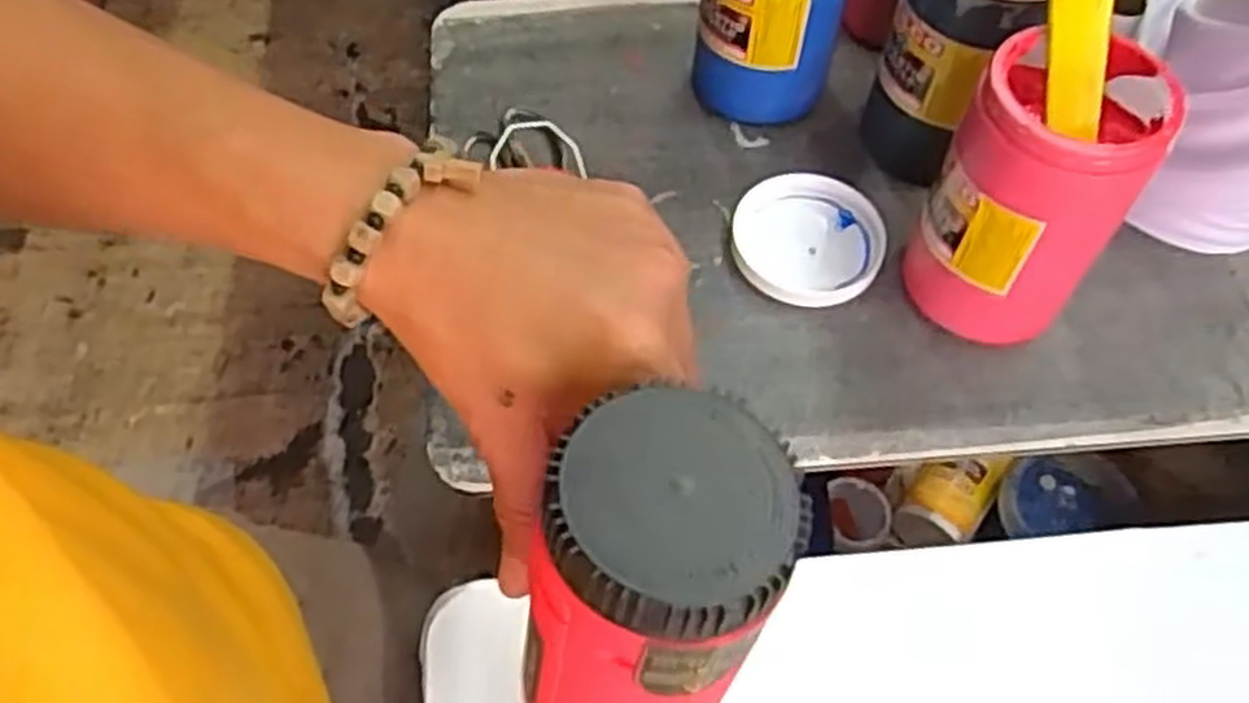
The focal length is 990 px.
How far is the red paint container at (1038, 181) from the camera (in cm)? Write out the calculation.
Endpoints: (1120, 35), (966, 342)
Physical size ≈ 19.1 cm
Size in pixels = √((1120 - 966)² + (342 - 35)²) = 343 px
Depth = focal length · physical size / size in pixels = 990 · 19.1 / 343 = 55.1 cm
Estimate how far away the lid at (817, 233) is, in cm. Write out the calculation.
Endpoints: (728, 241), (887, 241)
Physical size ≈ 10.1 cm
Size in pixels = 887 - 728 = 159 px
Depth = focal length · physical size / size in pixels = 990 · 10.1 / 159 = 62.9 cm
